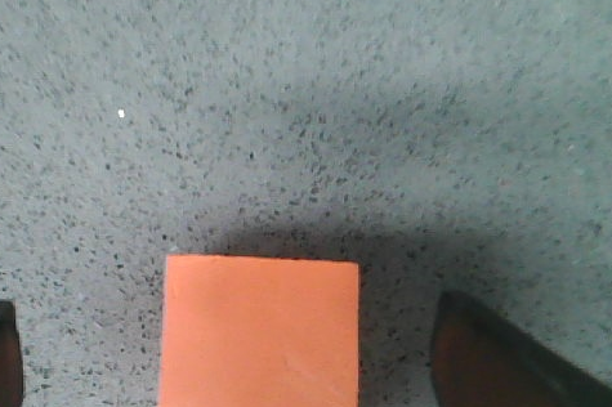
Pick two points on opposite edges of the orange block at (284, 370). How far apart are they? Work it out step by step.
Actual size ≈ 5.7 cm
Edge pixels: (162, 364), (357, 374)
Apparent size = √((357 - 162)² + (374 - 364)²) = 195 px
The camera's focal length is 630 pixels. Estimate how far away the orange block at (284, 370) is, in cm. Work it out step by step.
Depth = focal length × actual size / apparent size = 630 × 5.7 / 195 = 18.4 cm
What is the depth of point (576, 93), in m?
0.276
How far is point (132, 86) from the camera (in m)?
0.273
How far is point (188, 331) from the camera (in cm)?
18.8
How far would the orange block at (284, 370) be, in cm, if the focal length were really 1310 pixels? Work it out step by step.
Depth = focal length × actual size / apparent size = 1310 × 5.7 / 195 = 38.3 cm
